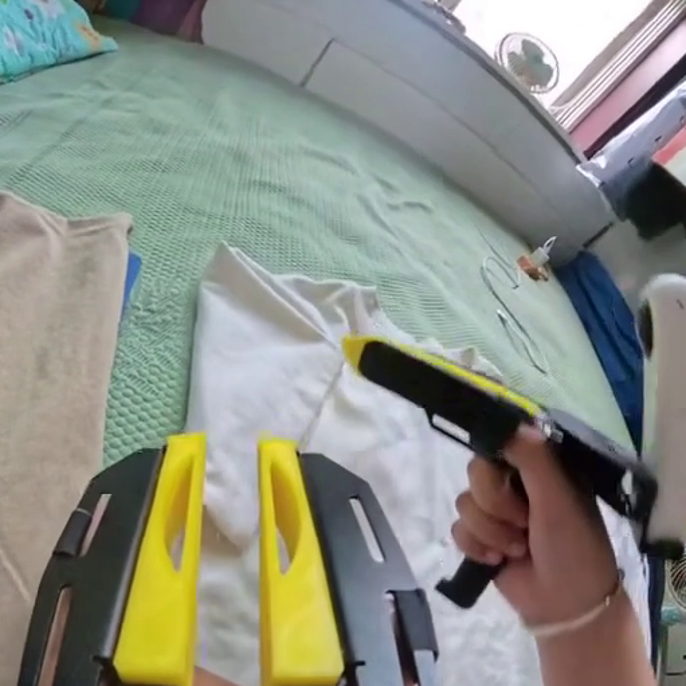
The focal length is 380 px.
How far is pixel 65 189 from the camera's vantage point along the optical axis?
0.37 m

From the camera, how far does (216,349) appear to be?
13.01 inches

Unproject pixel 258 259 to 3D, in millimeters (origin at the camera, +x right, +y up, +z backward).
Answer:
(-96, 102, -452)

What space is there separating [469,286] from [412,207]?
28.5cm

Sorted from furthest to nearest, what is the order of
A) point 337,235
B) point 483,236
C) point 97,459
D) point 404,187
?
point 483,236
point 404,187
point 337,235
point 97,459

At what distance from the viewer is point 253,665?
0.19 metres

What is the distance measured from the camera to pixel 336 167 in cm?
85.5

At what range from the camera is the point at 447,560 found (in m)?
0.36

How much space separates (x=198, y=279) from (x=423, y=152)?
153.2 centimetres

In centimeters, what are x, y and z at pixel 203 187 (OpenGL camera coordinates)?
(-18.1, 23.2, -50.9)

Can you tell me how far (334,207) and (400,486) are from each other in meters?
0.50

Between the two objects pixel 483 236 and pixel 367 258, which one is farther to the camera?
pixel 483 236

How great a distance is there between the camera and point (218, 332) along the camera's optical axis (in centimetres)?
34.4

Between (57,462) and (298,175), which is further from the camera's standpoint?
(298,175)

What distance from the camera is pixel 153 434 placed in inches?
9.62

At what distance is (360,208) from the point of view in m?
0.76

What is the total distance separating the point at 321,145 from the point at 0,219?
0.83 m

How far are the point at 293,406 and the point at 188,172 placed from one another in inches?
15.77

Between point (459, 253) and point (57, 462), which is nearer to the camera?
point (57, 462)

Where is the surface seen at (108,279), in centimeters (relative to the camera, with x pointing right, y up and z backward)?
(-16.4, 5.6, -24.2)

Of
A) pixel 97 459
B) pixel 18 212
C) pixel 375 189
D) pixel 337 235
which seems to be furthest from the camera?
pixel 375 189

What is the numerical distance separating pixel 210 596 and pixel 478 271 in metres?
1.00

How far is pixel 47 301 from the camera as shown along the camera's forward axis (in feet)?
0.68
